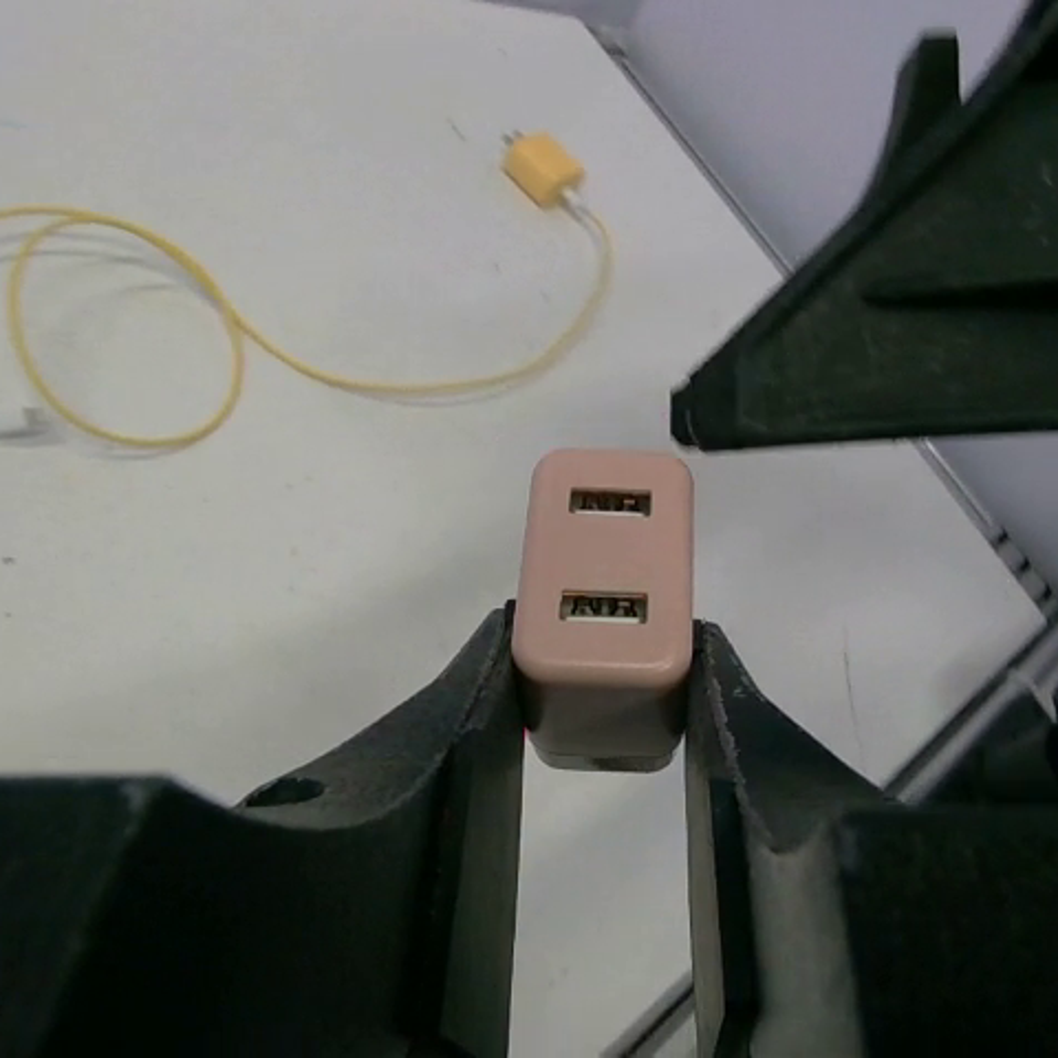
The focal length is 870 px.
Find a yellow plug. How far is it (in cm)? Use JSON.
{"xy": [538, 164], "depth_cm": 60.8}
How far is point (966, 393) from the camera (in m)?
0.141
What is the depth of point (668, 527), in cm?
13.2
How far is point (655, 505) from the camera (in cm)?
13.4
